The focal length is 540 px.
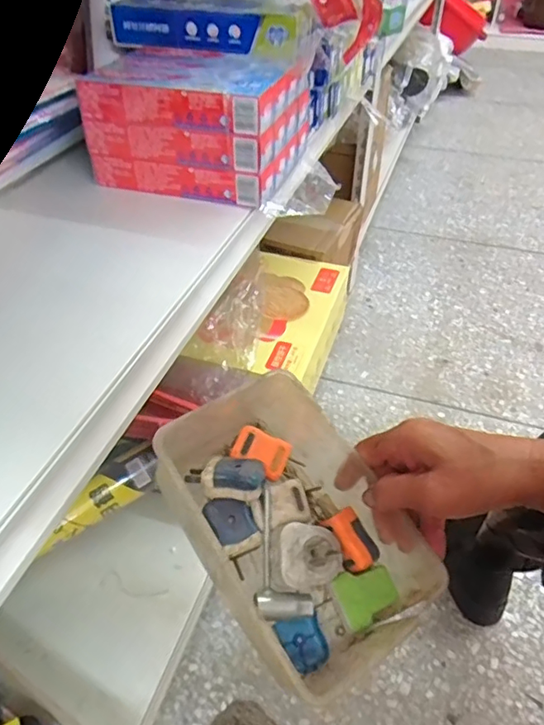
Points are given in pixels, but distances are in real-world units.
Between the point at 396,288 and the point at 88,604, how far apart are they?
1.169 meters

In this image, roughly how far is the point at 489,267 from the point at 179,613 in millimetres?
1353

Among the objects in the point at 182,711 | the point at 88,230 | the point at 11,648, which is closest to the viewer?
the point at 88,230

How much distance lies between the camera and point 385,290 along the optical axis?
1.566 meters

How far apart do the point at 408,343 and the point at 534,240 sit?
0.699m

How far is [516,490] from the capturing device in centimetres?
32.8

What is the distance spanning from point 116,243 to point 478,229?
155.1cm

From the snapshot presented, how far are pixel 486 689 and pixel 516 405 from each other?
2.000 ft

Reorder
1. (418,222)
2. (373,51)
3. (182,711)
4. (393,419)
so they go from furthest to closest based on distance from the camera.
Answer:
(418,222) → (393,419) → (373,51) → (182,711)

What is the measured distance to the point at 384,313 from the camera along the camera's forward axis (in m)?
1.465

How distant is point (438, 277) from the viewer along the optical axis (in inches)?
63.15

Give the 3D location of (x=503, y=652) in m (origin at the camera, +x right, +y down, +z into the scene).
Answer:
(0.353, 0.444, 0.825)

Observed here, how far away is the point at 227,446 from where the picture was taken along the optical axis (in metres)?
0.454

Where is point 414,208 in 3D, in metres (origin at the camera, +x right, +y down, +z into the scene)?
(0.518, -0.560, 1.963)

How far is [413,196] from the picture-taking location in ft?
6.660

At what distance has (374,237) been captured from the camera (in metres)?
1.784

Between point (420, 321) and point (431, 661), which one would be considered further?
point (420, 321)

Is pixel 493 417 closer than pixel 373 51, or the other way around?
pixel 373 51

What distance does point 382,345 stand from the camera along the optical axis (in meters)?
1.363

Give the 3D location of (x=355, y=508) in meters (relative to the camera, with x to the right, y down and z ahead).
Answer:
(0.064, 0.111, 0.413)

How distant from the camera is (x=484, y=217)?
1868mm

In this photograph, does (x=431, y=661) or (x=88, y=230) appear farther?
(x=431, y=661)

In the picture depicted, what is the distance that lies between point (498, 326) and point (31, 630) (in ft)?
4.084
